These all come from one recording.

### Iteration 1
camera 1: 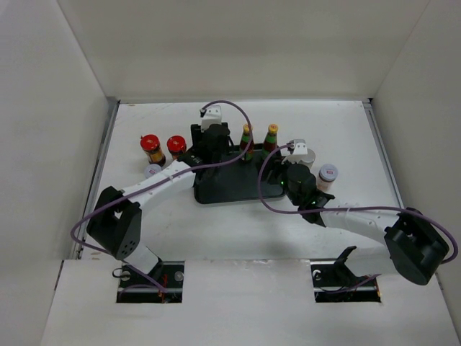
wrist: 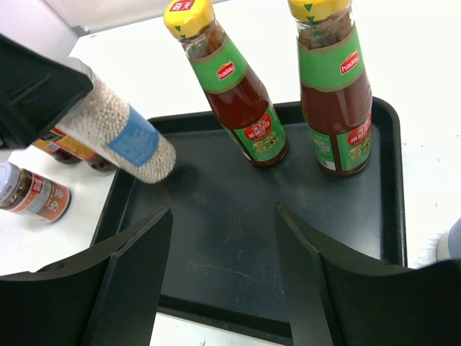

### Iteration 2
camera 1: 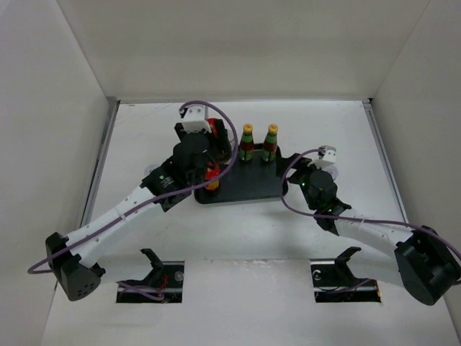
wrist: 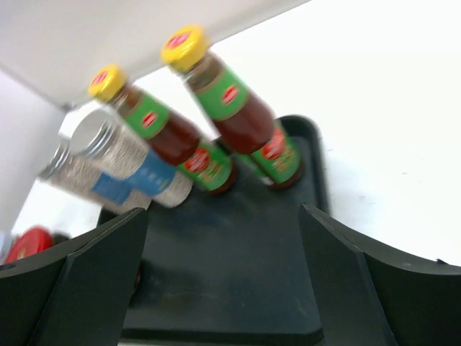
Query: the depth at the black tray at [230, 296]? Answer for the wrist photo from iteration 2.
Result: around 29.3 cm
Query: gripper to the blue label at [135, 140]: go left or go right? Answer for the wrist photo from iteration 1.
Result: left
